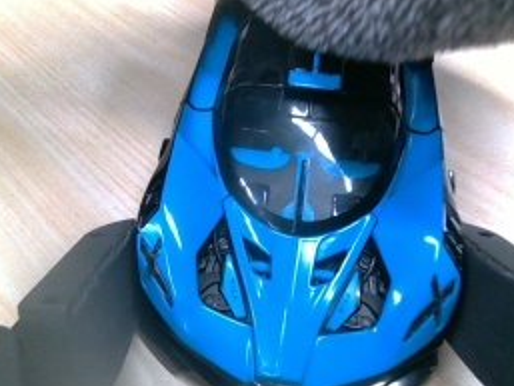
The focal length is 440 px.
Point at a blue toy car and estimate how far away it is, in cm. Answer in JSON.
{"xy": [301, 241], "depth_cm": 8.7}
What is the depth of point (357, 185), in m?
0.093
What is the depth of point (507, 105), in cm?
13.9
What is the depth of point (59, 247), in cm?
11.4
